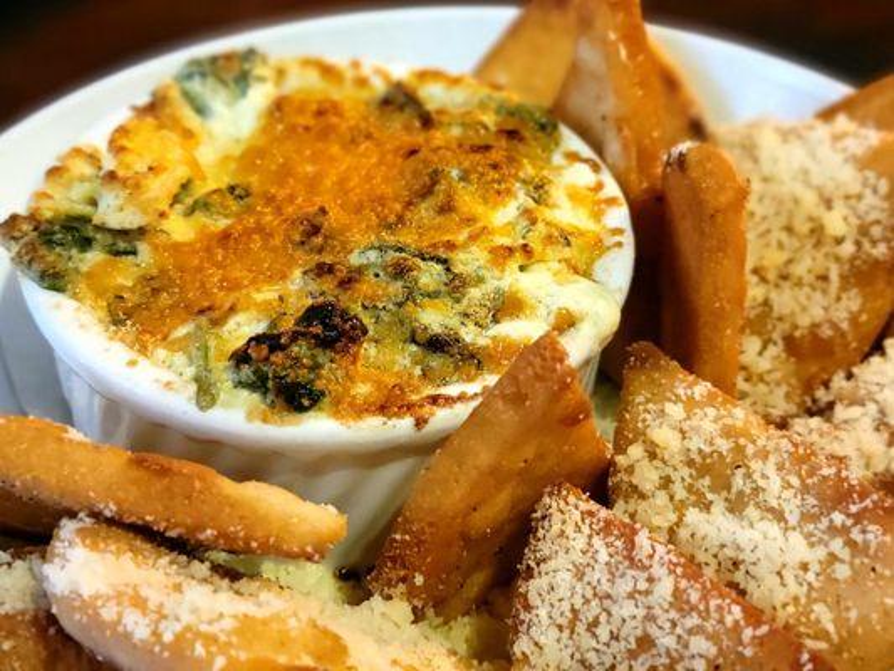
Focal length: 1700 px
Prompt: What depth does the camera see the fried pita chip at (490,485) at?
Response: 27.9 centimeters

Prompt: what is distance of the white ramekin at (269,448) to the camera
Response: 28.5 centimeters

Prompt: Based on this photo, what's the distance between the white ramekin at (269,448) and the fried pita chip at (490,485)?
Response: 3.8 centimeters

